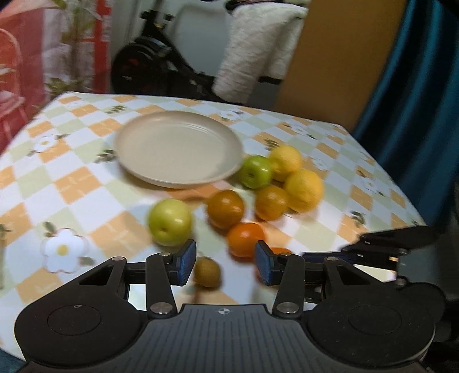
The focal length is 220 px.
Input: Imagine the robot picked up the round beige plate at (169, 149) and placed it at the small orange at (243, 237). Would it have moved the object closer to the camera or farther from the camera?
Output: Closer
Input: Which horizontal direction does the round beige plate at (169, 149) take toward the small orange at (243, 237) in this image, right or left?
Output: Right
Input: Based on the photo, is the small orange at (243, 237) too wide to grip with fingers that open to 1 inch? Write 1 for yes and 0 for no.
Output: 1
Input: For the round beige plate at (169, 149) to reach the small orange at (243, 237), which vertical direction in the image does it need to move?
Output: Down
